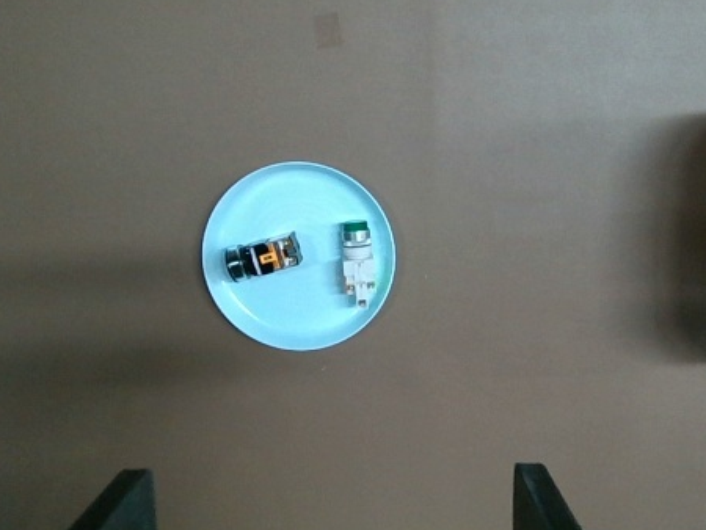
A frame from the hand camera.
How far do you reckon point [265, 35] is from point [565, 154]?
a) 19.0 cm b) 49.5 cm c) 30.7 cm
c
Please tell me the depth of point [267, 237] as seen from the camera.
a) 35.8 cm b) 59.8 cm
b
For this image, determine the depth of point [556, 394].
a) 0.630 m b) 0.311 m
a
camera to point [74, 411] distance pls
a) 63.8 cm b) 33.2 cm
a
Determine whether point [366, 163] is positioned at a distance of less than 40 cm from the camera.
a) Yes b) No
b
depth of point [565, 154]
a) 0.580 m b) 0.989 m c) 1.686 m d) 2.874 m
a
